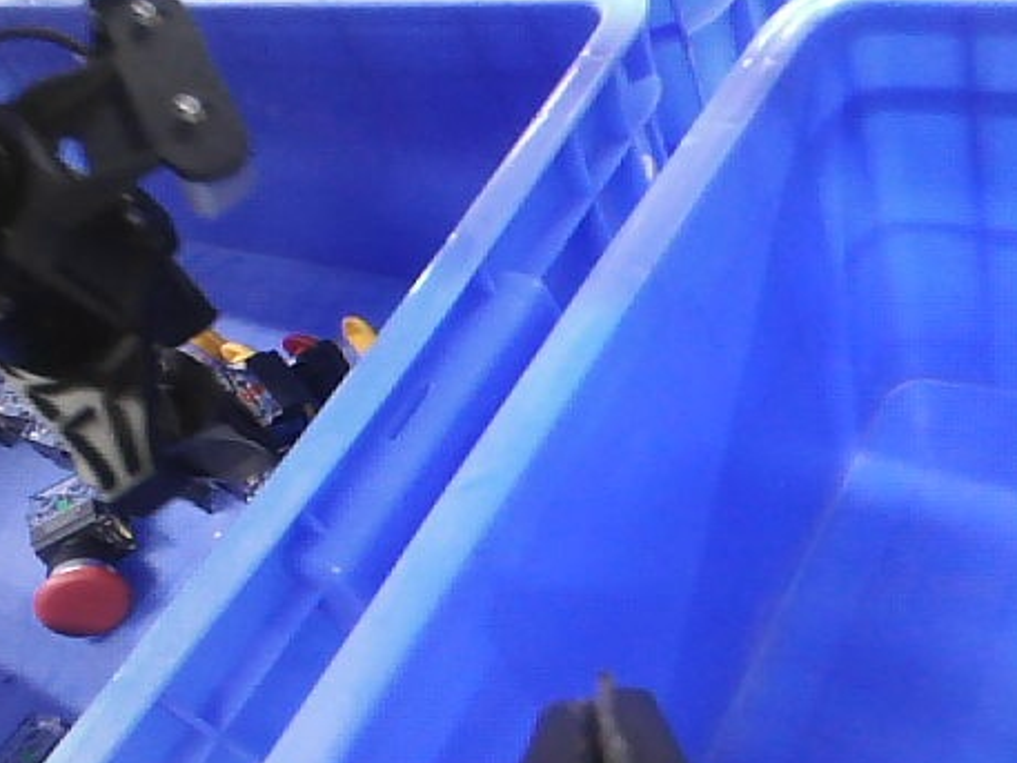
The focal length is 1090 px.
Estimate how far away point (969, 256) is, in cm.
34.5
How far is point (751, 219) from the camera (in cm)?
29.2
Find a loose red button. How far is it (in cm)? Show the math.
Position in the image: (81, 597)
Opposite edges: (84, 559), (84, 637)
Apparent size = 637 - 559 = 78 px
Actual size: about 3.2 cm
Depth = focal length * actual size / apparent size = 1090 * 3.2 / 78 = 44.7 cm
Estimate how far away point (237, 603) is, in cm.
25.0
